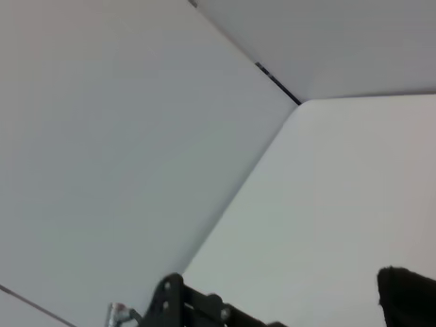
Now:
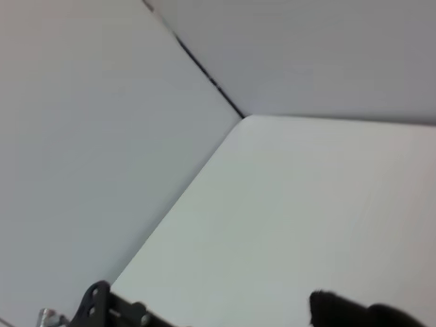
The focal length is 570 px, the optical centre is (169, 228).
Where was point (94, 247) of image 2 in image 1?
[156, 248]
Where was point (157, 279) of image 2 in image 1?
[221, 276]
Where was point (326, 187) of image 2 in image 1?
[392, 166]
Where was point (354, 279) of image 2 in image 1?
[429, 260]
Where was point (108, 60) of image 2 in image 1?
[155, 60]
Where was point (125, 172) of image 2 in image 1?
[181, 171]
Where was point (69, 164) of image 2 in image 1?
[125, 168]
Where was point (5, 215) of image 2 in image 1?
[67, 223]
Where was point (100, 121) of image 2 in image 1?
[152, 122]
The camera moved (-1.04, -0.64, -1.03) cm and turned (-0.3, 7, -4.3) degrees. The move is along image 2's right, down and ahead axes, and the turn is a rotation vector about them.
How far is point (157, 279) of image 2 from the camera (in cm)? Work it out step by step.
Same point in image 1: (221, 276)
Lens distortion: small
Corrected for the turn = (221, 276) rotated by (0.3, -7, 4.3) degrees = (148, 274)
Parallax in x = 148 - 157 = -9 px, too small to triangulate
Depth by eye ~ 67.1 cm
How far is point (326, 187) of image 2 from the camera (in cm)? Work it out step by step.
Same point in image 1: (392, 166)
Lens distortion: small
Corrected for the turn = (392, 166) rotated by (0.3, -7, 4.3) degrees = (319, 179)
Parallax in y = 179 - 187 = -8 px, too small to triangulate
Depth by eye ~ 56.5 cm
